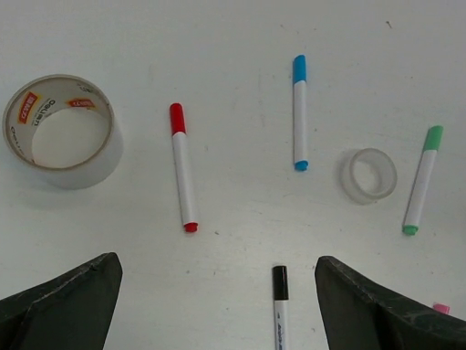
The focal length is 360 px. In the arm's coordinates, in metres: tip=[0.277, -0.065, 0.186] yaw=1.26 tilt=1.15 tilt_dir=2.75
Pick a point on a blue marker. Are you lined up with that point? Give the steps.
Blue marker: pixel (300, 68)
Where the gripper would land if lowered straight down: (191, 290)
Gap right in the image ≈ 0.104 m
Gap up in the image ≈ 0.221 m
Image right, in the arm's axes = (cos(yaw), sin(yaw)) = (cos(1.26), sin(1.26)) = (0.306, 0.952)
Image up, in the arm's axes = (-sin(yaw), cos(yaw)) = (-0.952, 0.306)
Move = gap right × image right + gap up × image up = 0.104 × (0.306, 0.952) + 0.221 × (-0.952, 0.306) = (-0.179, 0.167) m
New position = tip + move = (0.277, -0.065) + (-0.179, 0.167) = (0.098, 0.102) m
Distance to move = √((-0.179)² + 0.167²) = 0.245 m
Lined up (within 0.02 m)? 0.245 ≥ 0.02, so no
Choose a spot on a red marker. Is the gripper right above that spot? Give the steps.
Red marker: pixel (176, 111)
Where the gripper would land if lowered straight down: (191, 290)
Gap right in the image ≈ -0.019 m
Gap up in the image ≈ 0.163 m
Image right, in the arm's axes = (cos(yaw), sin(yaw)) = (cos(1.26), sin(1.26)) = (0.306, 0.952)
Image up, in the arm's axes = (-sin(yaw), cos(yaw)) = (-0.952, 0.306)
Move = gap right × image right + gap up × image up = -0.019 × (0.306, 0.952) + 0.163 × (-0.952, 0.306) = (-0.161, 0.032) m
New position = tip + move = (0.277, -0.065) + (-0.161, 0.032) = (0.116, -0.033) m
Distance to move = √((-0.161)² + 0.032²) = 0.164 m
Lined up (within 0.02 m)? 0.164 ≥ 0.02, so no
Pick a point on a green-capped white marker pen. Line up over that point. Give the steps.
Green-capped white marker pen: pixel (433, 136)
Where the gripper would land if lowered straight down: (191, 290)
Gap right in the image ≈ 0.247 m
Gap up in the image ≈ 0.158 m
Image right, in the arm's axes = (cos(yaw), sin(yaw)) = (cos(1.26), sin(1.26)) = (0.306, 0.952)
Image up, in the arm's axes = (-sin(yaw), cos(yaw)) = (-0.952, 0.306)
Move = gap right × image right + gap up × image up = 0.247 × (0.306, 0.952) + 0.158 × (-0.952, 0.306) = (-0.075, 0.283) m
New position = tip + move = (0.277, -0.065) + (-0.075, 0.283) = (0.202, 0.218) m
Distance to move = √((-0.075)² + 0.283²) = 0.293 m
Lined up already (within 0.02 m)? 0.293 ≥ 0.02, so no
